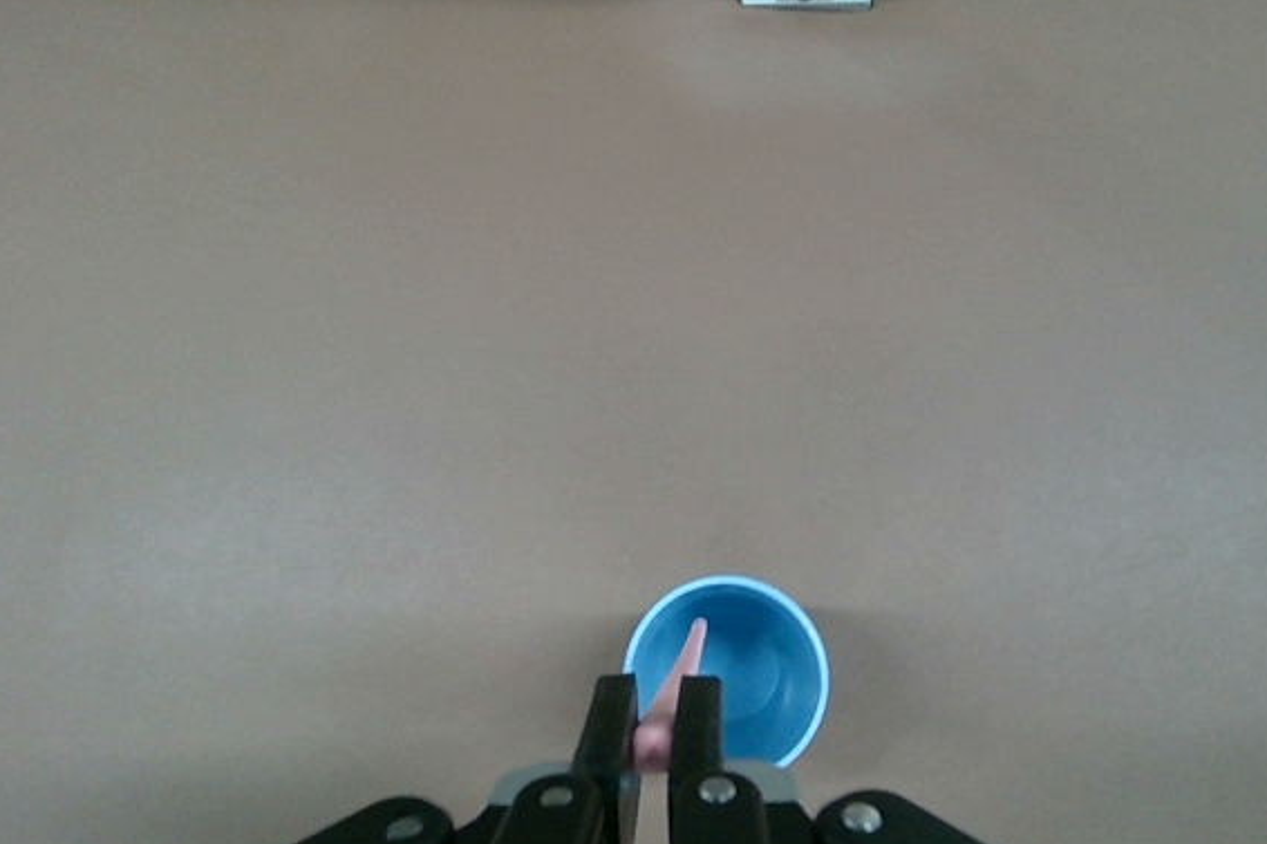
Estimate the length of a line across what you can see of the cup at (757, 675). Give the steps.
Physical span ≈ 7.9 cm
Edges: (648, 614), (824, 713)
Span in pixels = √((824 − 648)² + (713 − 614)²) = 202 px
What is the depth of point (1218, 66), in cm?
51.0
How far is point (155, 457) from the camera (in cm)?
47.1
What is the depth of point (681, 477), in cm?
45.9
